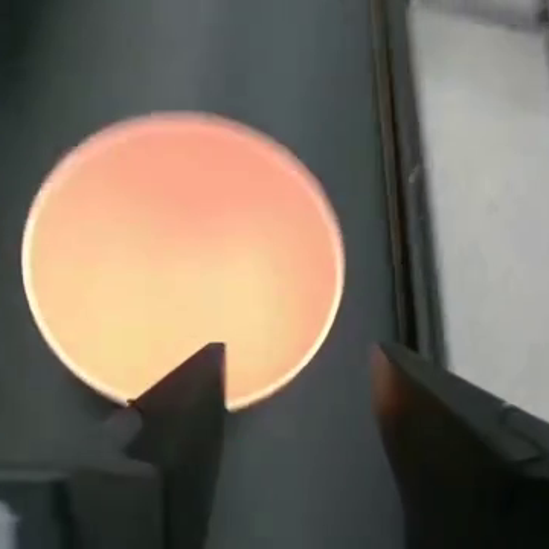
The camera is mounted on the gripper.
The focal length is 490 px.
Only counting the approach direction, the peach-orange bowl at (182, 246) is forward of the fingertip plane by 190 millimeters.
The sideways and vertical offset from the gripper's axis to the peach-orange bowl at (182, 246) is 53 millimeters left and 33 millimeters down.
